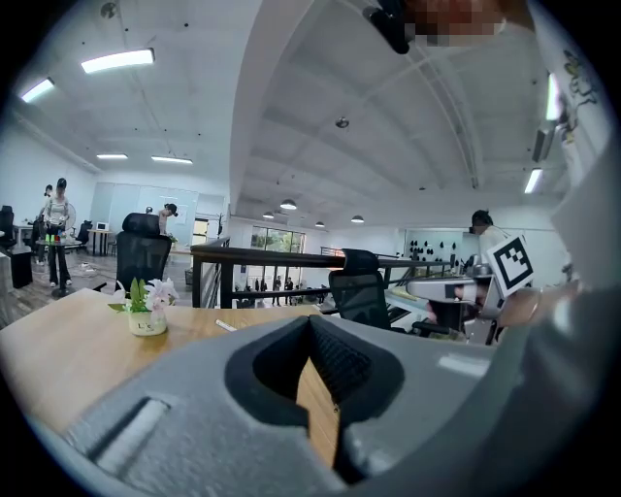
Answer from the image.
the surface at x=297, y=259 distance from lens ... 82 centimetres
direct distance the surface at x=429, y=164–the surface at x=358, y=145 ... 211 centimetres
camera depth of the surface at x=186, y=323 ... 38 centimetres
